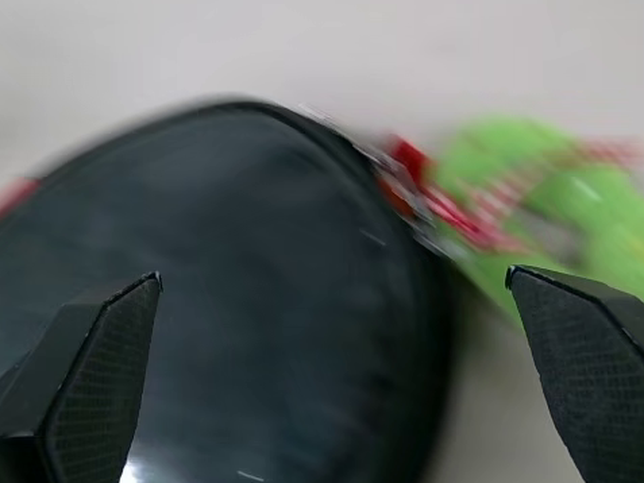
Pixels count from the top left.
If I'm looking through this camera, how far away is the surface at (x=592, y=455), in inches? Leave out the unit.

3.1

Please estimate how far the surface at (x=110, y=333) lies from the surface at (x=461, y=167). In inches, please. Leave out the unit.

4.7

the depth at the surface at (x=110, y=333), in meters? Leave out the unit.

0.074

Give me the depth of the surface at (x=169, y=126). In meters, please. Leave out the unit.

0.182

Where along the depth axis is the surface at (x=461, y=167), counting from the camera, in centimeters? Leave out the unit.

16.4

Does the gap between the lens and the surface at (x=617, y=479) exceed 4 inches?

no

